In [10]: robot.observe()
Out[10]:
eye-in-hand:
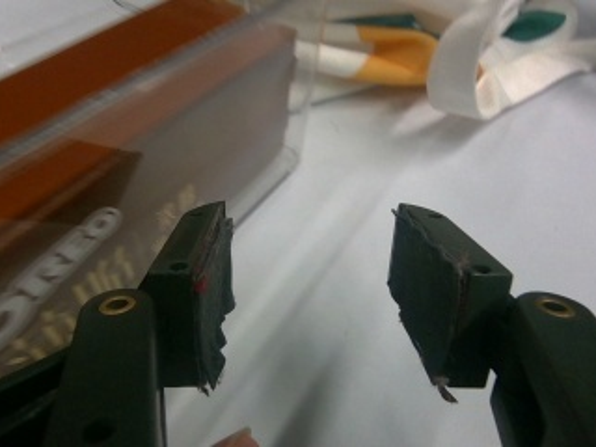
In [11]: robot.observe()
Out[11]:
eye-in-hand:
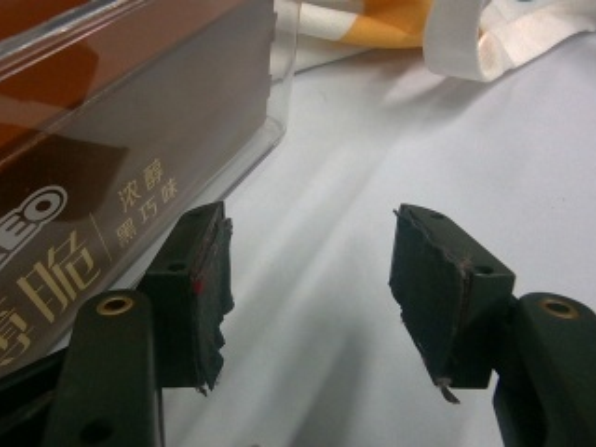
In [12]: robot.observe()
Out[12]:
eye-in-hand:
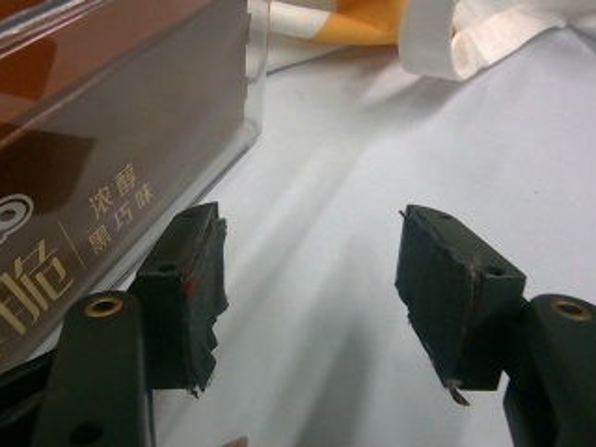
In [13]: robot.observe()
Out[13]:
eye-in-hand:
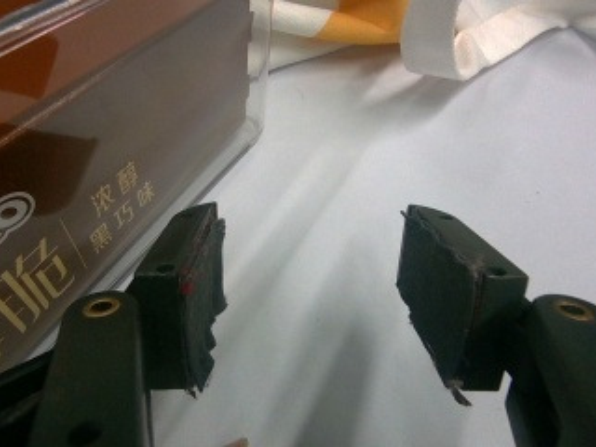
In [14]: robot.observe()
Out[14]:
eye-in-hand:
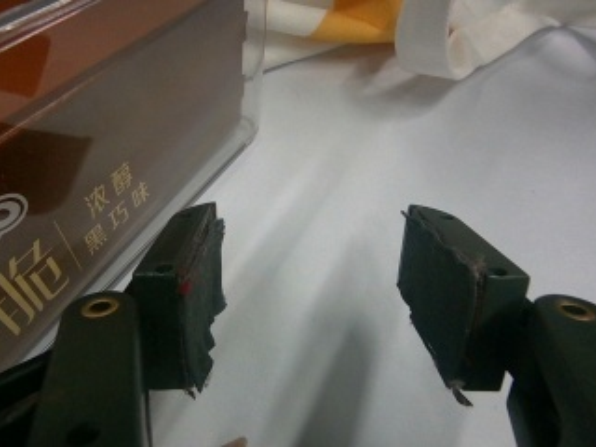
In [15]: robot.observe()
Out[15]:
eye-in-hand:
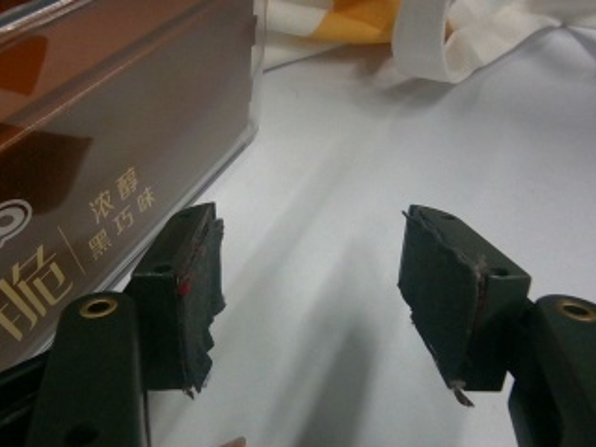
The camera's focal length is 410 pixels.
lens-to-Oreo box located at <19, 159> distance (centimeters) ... 7.1
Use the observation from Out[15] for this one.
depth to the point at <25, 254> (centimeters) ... 8.1
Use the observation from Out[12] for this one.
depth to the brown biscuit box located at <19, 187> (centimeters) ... 7.5
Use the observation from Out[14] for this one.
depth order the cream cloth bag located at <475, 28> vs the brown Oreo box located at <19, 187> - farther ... cream cloth bag
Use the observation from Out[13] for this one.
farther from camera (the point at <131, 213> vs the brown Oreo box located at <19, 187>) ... point at <131, 213>
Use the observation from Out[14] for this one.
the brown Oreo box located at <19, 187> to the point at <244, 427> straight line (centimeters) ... 7.6
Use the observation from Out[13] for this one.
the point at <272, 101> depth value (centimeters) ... 18.0
